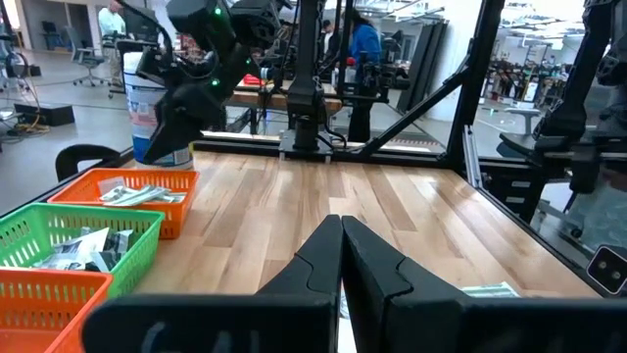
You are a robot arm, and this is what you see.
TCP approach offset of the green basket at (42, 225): 220 mm.
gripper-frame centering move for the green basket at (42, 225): 321 mm left, 114 mm down.
